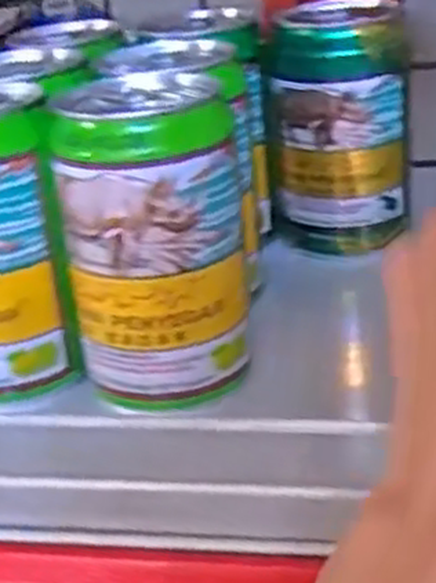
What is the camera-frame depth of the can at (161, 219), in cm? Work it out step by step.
Edges: (131, 74), (172, 409)
Physical span across the line of sight ≈ 12.3 cm
Span in the image = √((172 − 131)² + (409 − 74)²) = 337 px
Focal length ≈ 910 px
Depth = focal length × physical span / span in the image = 910 × 12.3 / 337 = 33.2 cm
